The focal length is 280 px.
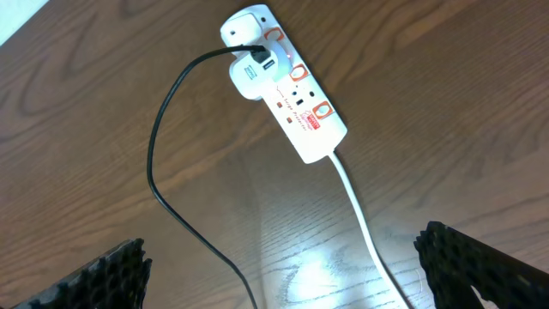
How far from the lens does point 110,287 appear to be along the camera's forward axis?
75 millimetres

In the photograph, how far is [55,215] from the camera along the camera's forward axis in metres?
0.45

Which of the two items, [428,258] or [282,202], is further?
[282,202]

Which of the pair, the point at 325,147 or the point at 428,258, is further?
the point at 325,147

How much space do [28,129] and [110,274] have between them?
517 mm

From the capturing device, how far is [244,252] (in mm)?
393

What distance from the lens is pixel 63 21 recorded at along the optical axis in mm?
418

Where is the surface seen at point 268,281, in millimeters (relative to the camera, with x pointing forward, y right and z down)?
(390, -5, 181)

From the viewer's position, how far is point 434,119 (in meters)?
0.33

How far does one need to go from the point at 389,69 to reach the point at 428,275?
0.988 ft

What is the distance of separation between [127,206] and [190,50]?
0.25 meters

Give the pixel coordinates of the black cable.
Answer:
(150, 163)

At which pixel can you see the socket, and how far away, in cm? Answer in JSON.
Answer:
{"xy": [292, 95], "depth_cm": 33.7}

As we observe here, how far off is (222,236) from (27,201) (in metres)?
0.35

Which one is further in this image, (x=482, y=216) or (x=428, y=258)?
(x=482, y=216)

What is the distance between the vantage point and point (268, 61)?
30.5cm

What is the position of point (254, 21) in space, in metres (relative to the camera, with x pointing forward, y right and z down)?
(0.330, -0.021, -0.156)

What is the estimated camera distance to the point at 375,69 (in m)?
0.34

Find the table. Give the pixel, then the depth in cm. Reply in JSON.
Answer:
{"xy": [287, 275], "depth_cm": 38.4}

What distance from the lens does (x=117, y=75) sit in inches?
16.05
